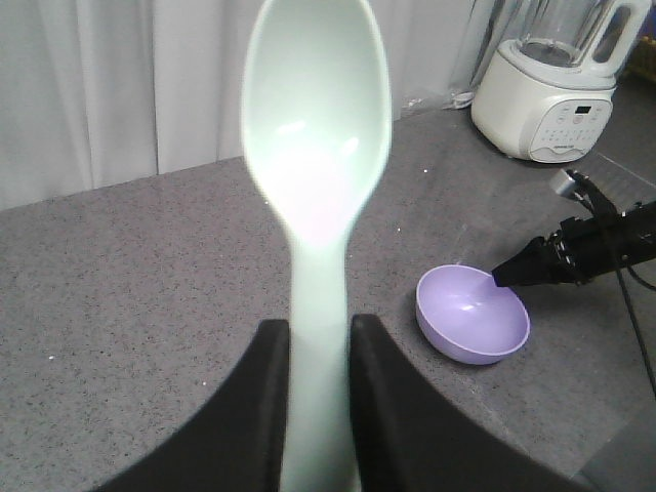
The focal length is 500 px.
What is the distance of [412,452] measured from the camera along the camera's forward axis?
0.221ft

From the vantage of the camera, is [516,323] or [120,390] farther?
[516,323]

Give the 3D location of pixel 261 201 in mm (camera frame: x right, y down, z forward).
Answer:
(-82, -34, 778)

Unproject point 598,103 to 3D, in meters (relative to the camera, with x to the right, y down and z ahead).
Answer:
(0.491, -0.209, 0.887)

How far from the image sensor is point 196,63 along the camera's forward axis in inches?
27.65

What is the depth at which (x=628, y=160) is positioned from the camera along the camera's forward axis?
41.22 inches

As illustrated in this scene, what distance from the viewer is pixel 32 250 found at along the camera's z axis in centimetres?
63.9

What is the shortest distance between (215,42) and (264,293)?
13.82 inches

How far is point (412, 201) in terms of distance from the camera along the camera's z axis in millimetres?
836

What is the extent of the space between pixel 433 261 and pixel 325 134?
595 mm

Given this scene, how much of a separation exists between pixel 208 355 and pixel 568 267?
408 mm

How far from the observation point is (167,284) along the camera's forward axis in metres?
0.630

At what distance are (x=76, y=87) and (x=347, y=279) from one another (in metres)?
0.425

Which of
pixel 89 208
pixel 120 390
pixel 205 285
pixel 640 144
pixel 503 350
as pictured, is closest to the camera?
pixel 120 390

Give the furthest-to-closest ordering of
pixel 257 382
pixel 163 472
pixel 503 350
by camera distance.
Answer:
pixel 503 350 → pixel 257 382 → pixel 163 472

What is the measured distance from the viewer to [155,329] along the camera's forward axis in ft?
1.899

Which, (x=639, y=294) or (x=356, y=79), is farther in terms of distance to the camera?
(x=639, y=294)

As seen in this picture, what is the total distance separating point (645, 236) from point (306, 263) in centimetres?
50.7

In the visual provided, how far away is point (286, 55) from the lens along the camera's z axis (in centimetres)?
15.3

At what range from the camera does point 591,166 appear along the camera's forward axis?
1005 millimetres

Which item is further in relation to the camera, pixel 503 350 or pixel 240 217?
pixel 240 217

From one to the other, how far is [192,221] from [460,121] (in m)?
0.632

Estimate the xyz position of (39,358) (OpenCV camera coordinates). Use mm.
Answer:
(-286, 140, 532)
